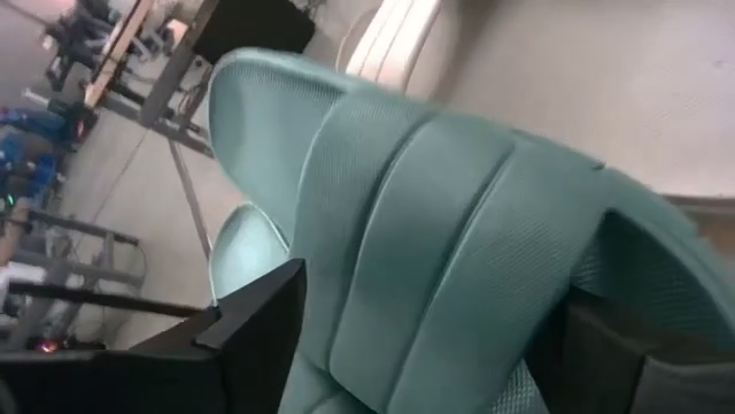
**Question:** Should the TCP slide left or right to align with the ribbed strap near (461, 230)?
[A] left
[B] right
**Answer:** [B]

